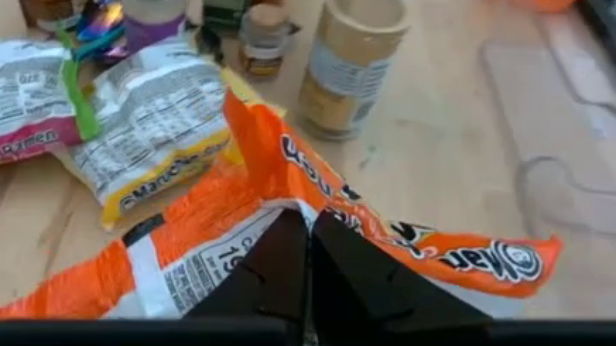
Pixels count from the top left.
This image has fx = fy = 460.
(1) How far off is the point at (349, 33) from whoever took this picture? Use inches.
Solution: about 11.3 in
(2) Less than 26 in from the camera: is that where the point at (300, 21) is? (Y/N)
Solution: Y
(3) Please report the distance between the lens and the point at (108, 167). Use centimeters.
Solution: about 27.3 cm
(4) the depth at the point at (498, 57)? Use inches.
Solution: about 18.9 in
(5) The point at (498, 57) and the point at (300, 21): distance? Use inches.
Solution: about 8.0 in
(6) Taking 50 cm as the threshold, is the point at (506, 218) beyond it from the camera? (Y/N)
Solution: N
